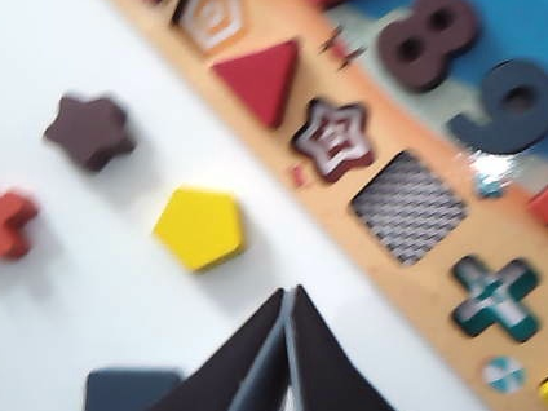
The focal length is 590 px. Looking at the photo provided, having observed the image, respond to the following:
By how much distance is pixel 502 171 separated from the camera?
0.201m

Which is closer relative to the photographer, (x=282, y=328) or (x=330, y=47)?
(x=282, y=328)

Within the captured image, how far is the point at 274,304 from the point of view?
0.126 metres

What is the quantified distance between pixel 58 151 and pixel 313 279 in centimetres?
12.3

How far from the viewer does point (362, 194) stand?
8.71 inches

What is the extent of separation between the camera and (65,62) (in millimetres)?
269

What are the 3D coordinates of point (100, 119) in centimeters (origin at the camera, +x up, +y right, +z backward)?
(3.5, -7.1, -24.8)

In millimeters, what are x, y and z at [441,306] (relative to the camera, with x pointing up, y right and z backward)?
(-37, 61, -211)

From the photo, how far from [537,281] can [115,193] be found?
169mm

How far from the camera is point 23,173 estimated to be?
0.865ft

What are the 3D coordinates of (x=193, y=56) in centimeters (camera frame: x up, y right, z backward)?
(6.2, -3.3, -25.0)

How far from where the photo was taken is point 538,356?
0.199m

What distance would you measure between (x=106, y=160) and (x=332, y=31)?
10.8cm

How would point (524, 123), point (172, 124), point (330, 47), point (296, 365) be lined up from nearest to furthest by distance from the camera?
point (296, 365) < point (524, 123) < point (330, 47) < point (172, 124)

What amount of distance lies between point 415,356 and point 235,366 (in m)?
0.130

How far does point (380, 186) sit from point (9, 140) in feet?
0.538

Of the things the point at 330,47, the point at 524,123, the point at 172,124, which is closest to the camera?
the point at 524,123

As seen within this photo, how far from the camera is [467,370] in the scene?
0.681 ft

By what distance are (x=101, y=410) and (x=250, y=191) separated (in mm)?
97

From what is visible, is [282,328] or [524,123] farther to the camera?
[524,123]

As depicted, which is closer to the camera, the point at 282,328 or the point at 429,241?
the point at 282,328

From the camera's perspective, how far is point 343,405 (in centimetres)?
8.9

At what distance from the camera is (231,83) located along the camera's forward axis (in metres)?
0.235
